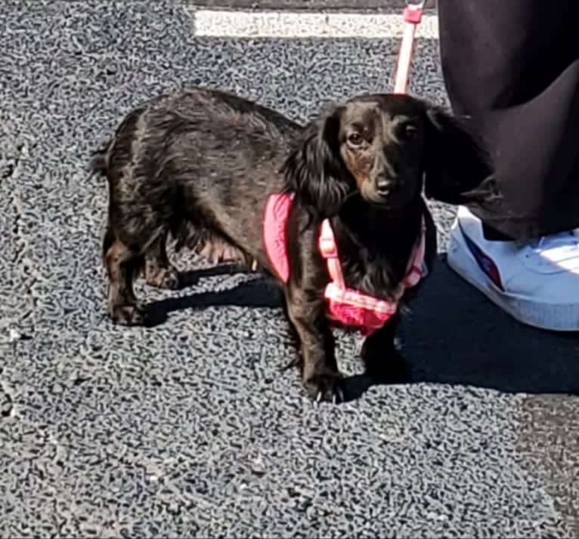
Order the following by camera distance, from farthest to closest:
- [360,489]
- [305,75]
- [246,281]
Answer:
[305,75], [246,281], [360,489]

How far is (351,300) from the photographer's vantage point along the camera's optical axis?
10.7 ft

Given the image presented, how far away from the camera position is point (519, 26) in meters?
3.46

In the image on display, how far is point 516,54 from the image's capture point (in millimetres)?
3496

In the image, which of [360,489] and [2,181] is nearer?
[360,489]

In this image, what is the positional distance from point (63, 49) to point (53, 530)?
90.4 inches

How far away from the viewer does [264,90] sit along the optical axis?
4645 mm

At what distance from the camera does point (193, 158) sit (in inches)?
138

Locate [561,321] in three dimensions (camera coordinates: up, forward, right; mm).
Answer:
(-125, 3633, 656)

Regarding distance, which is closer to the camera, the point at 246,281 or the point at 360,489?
the point at 360,489

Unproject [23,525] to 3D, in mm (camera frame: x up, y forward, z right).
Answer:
(-499, 2934, -518)

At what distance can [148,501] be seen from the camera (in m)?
3.01

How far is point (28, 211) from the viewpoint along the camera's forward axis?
400 centimetres

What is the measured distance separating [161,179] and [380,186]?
674 mm

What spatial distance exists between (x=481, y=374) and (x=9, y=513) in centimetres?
115

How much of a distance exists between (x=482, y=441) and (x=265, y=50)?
6.55 ft

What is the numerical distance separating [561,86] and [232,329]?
961 mm

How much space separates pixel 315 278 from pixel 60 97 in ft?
5.24

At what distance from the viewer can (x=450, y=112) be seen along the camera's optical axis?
11.8 ft

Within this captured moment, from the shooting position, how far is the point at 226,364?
347 centimetres

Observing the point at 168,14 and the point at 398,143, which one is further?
the point at 168,14

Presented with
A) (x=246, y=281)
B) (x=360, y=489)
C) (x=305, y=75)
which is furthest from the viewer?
(x=305, y=75)

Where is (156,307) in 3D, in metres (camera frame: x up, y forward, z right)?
(-0.09, 3.69, -0.33)
